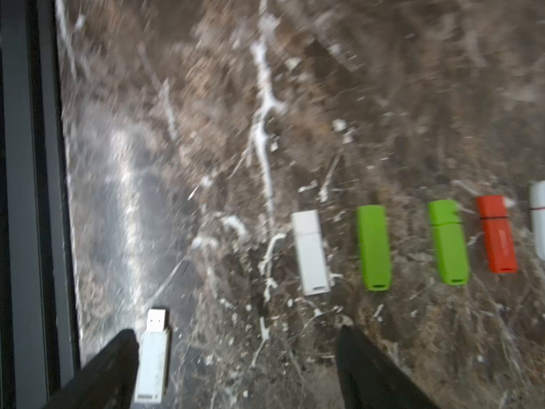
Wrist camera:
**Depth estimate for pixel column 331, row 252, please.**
20.7 cm, roughly.

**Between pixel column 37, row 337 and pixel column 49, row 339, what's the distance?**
Roughly 0.7 cm.

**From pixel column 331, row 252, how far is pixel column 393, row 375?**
Approximately 13.2 cm.

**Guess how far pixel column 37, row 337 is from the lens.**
Approximately 16.1 cm.

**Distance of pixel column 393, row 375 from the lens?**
It's roughly 7.6 cm from the lens.

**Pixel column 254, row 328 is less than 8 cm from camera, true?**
no

